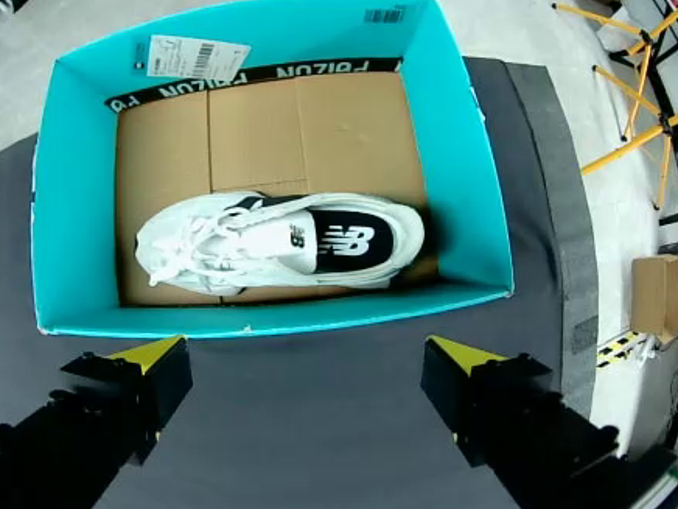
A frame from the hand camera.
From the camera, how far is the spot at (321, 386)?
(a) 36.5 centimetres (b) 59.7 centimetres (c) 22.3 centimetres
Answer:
a
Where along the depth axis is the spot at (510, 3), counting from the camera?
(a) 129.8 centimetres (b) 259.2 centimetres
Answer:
a
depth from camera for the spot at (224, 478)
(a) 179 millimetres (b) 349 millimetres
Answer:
b
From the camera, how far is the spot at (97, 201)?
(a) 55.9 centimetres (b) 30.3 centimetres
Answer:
b
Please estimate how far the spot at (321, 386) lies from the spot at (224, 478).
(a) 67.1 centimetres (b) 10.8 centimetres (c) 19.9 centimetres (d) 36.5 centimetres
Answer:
c
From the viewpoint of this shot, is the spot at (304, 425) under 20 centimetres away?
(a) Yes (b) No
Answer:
b
